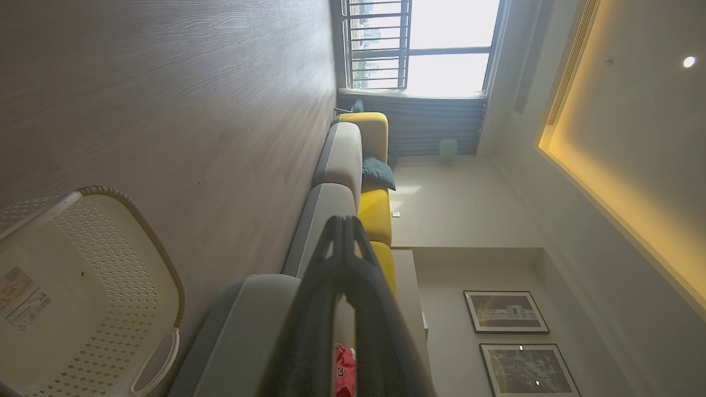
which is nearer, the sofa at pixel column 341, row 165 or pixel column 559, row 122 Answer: the sofa at pixel column 341, row 165
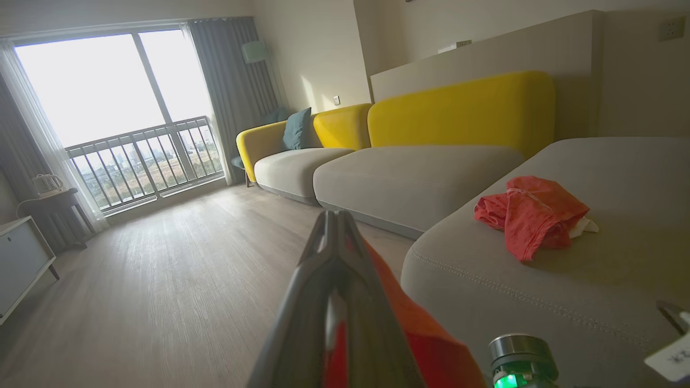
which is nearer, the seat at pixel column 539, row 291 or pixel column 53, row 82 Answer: the seat at pixel column 539, row 291
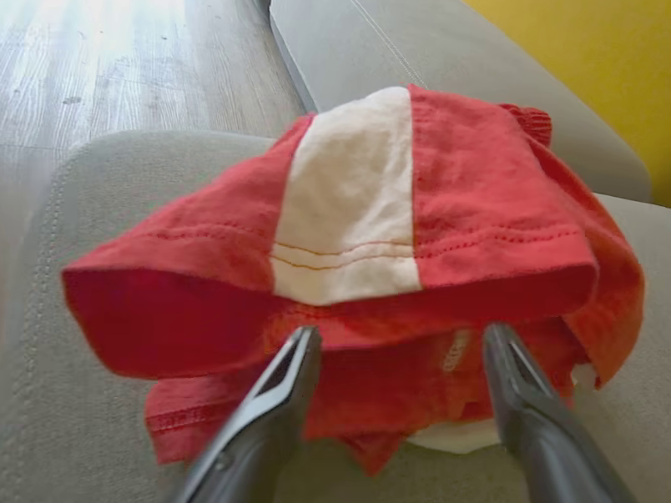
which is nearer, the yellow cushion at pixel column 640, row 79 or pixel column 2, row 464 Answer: pixel column 2, row 464
